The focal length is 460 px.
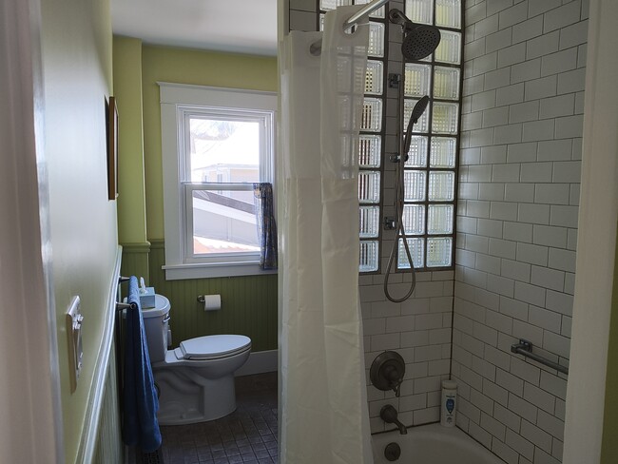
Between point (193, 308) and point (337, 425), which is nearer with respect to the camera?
point (337, 425)

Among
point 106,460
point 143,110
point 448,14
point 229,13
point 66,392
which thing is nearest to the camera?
point 66,392

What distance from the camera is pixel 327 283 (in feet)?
5.38

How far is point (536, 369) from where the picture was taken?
1.87m

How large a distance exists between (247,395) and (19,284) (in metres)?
3.32

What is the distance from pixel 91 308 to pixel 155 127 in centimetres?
271

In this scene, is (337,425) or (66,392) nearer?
(66,392)

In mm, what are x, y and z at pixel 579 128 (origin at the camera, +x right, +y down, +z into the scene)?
(983, -375, 1670)

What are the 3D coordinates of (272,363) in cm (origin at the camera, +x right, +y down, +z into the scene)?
(-32, 114, 399)

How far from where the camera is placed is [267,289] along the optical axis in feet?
12.9

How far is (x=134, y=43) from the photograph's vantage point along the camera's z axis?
3299mm

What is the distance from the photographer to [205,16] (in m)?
2.88

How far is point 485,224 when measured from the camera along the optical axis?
84.0 inches

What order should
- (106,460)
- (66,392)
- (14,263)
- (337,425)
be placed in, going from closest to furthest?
(14,263), (66,392), (106,460), (337,425)

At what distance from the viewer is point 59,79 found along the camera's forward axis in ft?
2.38

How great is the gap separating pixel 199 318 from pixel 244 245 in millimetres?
702

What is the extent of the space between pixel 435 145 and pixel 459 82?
324 mm

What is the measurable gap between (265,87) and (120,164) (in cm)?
131

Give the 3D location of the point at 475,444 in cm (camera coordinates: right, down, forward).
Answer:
(80, 102, 220)

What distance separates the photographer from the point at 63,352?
0.66 m

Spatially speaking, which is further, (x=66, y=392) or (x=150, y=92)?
(x=150, y=92)

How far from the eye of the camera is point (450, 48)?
7.30ft

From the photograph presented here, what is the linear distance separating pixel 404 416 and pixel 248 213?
2.15 meters
